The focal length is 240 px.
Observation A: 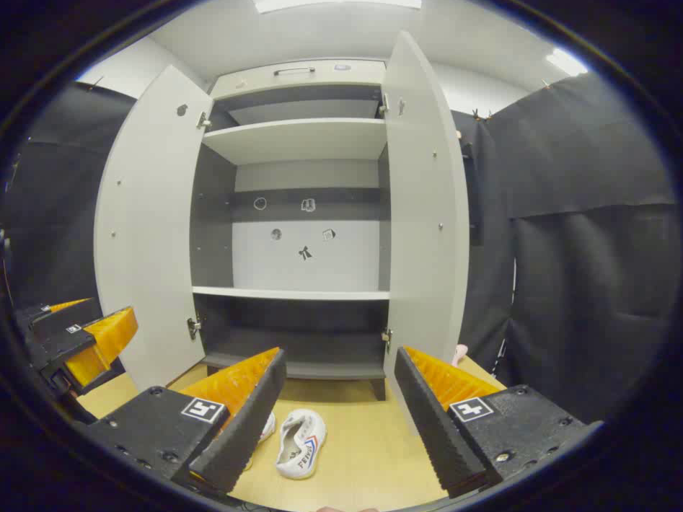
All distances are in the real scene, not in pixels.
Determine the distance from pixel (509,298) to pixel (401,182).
1.032 metres.

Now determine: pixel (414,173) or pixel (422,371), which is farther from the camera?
Pixel (414,173).

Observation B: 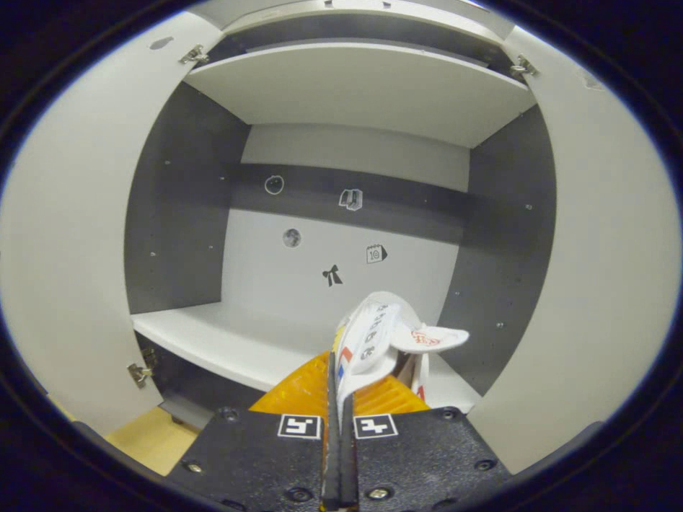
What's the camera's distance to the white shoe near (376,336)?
0.129 metres.

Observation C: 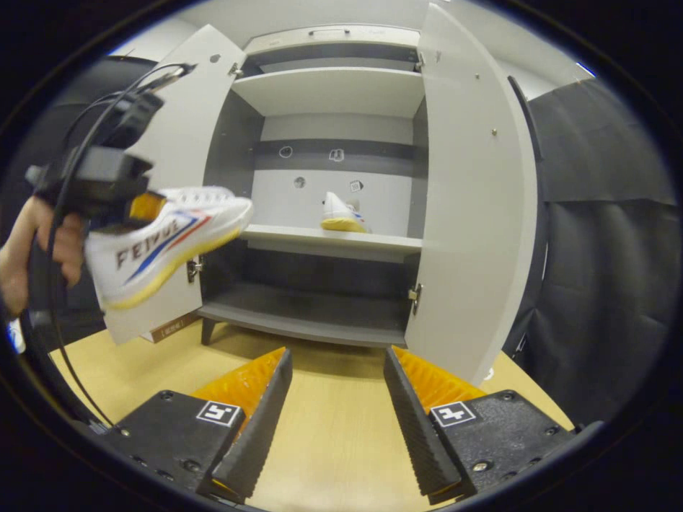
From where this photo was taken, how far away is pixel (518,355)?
0.858 metres.

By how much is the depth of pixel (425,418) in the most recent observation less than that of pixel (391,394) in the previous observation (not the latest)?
0.025 metres.

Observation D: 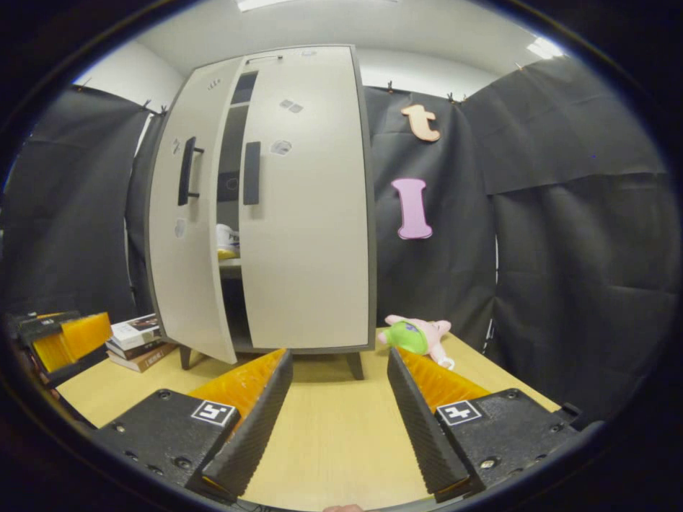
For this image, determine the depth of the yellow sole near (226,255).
0.432 metres.

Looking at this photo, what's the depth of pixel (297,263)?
0.438 metres.

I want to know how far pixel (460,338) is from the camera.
1.026 metres.

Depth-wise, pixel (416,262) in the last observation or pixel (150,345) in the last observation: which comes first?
Pixel (150,345) in the last observation.

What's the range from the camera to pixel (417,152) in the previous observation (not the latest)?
0.550 metres.

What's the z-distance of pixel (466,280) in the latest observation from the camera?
0.995 metres.

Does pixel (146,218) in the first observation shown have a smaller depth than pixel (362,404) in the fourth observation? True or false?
True.

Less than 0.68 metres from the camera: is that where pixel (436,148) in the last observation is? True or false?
False.

